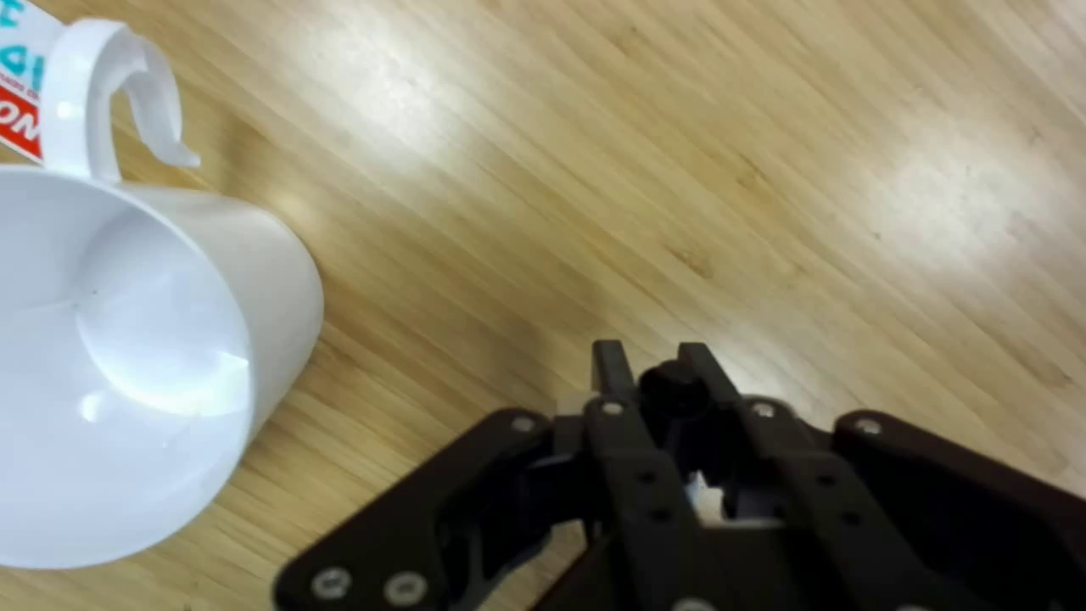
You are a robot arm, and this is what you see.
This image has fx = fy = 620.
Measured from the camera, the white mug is 0.181 m away.
